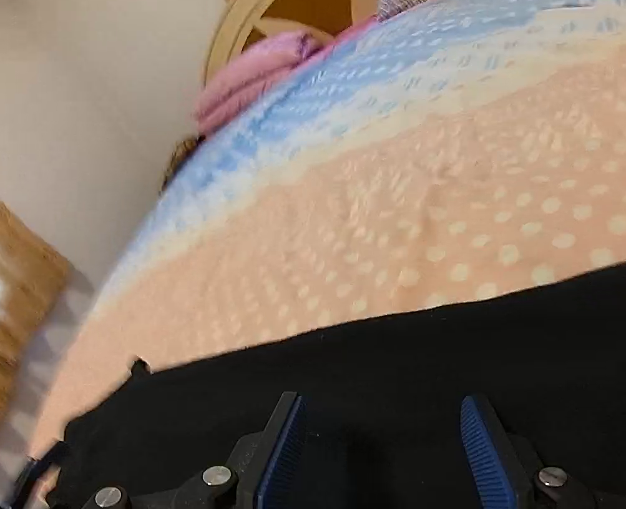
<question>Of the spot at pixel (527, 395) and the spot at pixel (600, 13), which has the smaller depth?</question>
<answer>I'd say the spot at pixel (527, 395).</answer>
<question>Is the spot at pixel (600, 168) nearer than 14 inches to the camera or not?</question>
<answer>yes</answer>
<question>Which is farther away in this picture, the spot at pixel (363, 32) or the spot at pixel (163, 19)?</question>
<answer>The farther one is the spot at pixel (163, 19).</answer>
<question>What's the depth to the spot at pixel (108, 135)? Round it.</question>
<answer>Looks like 84 inches.</answer>
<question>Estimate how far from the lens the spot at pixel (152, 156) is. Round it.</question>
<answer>The camera is 94 inches from the spot at pixel (152, 156).</answer>
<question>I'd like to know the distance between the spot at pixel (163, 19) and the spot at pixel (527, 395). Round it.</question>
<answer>I get 91 inches.</answer>
